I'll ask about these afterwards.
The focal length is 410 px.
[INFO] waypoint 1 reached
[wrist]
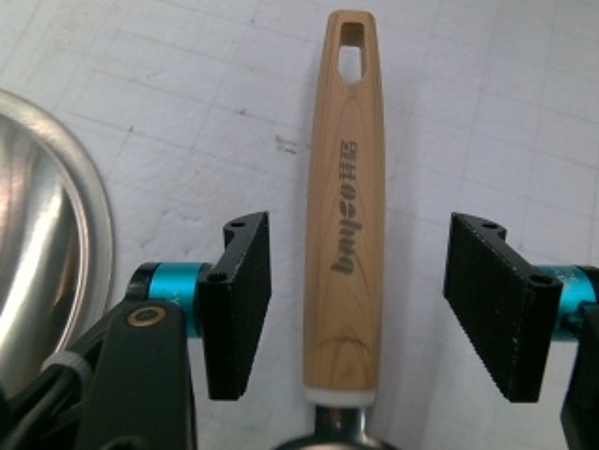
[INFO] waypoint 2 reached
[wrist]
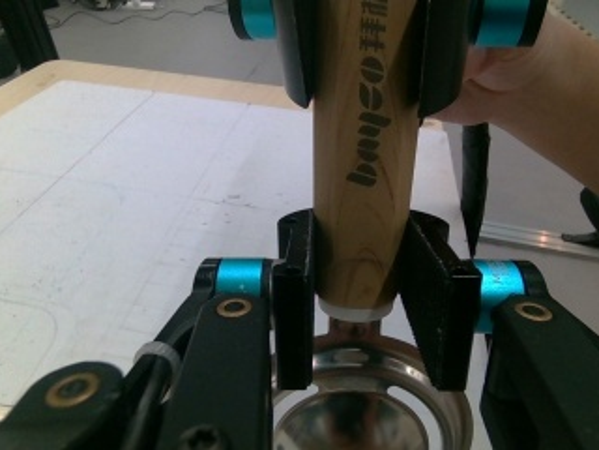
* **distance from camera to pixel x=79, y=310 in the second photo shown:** 279 mm.
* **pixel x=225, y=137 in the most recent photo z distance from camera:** 456 mm.
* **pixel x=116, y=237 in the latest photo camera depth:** 333 mm.
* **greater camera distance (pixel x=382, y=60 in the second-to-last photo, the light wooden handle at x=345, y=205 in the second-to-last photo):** Pixel x=382, y=60 in the second-to-last photo.
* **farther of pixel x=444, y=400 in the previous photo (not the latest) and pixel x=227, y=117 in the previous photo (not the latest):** Pixel x=227, y=117 in the previous photo (not the latest).
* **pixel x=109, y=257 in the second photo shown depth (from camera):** 316 mm.
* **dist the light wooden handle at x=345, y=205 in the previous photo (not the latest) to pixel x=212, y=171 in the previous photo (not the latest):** 54 mm.
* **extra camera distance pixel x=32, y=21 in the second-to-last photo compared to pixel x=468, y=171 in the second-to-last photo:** 22 mm.
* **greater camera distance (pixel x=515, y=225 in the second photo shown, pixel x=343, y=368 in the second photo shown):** Pixel x=515, y=225 in the second photo shown.
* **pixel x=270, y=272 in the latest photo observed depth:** 82 mm.
